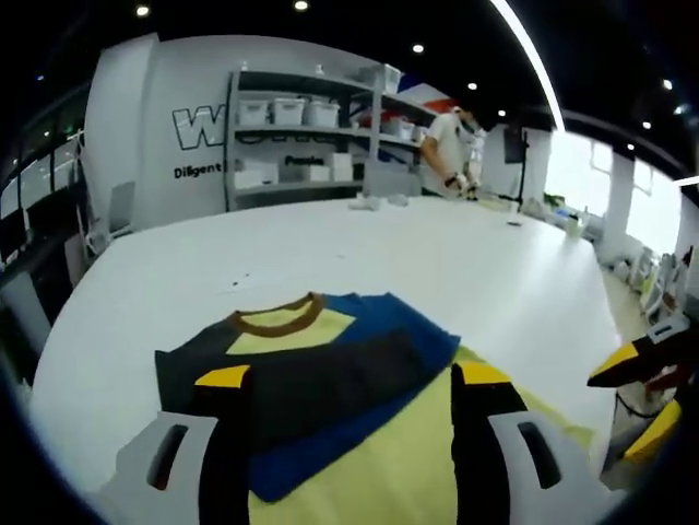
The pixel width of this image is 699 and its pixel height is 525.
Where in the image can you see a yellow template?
(404, 466)

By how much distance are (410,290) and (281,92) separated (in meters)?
2.69

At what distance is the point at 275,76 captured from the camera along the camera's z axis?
4.984 feet

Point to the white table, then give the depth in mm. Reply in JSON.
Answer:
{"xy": [329, 245], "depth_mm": 553}

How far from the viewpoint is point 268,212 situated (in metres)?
0.84

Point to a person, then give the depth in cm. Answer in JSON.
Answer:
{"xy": [454, 148], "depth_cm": 141.5}

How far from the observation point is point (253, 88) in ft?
5.73

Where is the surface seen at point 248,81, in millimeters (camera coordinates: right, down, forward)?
(-999, -1692, 1527)

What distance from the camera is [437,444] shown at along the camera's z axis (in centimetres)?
14.7

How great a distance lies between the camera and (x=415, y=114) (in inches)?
112.45

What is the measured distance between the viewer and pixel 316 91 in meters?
2.12

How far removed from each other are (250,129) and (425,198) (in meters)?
1.48

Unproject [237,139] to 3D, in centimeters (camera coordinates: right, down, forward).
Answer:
(-124.1, -129.1, 199.6)

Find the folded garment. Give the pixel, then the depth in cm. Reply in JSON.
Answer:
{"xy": [318, 382], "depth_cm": 20.7}

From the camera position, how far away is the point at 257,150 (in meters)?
2.18

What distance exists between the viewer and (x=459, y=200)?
4.887ft

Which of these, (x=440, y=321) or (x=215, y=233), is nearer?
(x=440, y=321)

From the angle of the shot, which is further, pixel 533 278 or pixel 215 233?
pixel 215 233

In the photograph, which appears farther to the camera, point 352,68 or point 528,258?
point 352,68

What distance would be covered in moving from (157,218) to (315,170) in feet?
5.83

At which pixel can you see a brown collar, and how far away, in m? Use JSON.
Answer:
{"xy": [276, 318], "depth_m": 0.289}

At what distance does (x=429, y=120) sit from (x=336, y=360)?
3.92 meters
